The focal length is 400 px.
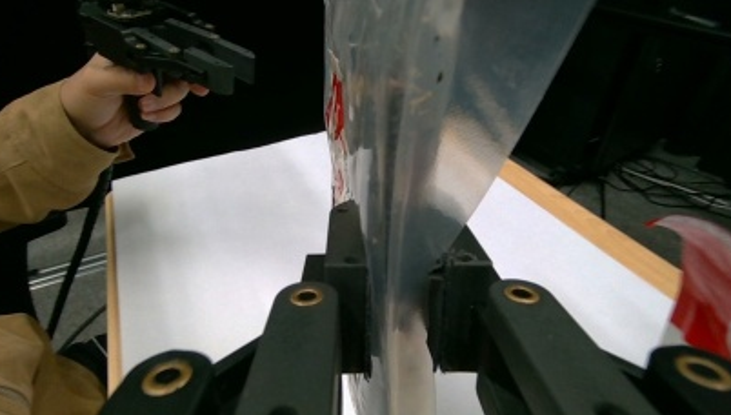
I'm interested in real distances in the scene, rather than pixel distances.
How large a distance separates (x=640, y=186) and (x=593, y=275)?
1.59 meters

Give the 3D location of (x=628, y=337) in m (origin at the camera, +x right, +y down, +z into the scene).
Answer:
(0.246, 0.122, 0.373)

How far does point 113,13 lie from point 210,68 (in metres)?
0.10

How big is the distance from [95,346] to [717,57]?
225.1 cm

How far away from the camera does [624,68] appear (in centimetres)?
137.0

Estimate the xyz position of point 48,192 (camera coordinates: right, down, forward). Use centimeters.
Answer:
(-30.5, -1.5, 36.9)

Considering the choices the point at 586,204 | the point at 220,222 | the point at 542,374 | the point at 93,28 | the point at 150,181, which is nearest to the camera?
the point at 542,374

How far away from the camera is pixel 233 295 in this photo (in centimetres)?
40.5

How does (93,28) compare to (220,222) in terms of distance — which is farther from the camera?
(220,222)

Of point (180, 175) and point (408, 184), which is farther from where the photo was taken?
point (180, 175)

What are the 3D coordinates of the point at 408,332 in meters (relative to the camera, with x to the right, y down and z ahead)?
(0.009, 0.027, 0.085)

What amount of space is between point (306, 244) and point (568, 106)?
1434 millimetres

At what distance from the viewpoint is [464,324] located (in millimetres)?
82

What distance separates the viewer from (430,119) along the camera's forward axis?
0.206 feet

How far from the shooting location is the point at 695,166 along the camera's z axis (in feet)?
6.04

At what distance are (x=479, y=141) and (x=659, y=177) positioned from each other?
6.980ft

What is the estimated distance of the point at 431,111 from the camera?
0.06m

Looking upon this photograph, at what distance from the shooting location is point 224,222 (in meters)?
0.49

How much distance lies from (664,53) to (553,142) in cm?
45.8

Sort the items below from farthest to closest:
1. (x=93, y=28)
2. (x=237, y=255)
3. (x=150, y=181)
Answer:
(x=150, y=181)
(x=237, y=255)
(x=93, y=28)

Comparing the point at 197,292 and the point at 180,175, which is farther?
the point at 180,175

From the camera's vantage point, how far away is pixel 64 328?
3.725ft

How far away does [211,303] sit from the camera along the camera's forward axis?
39.8 centimetres
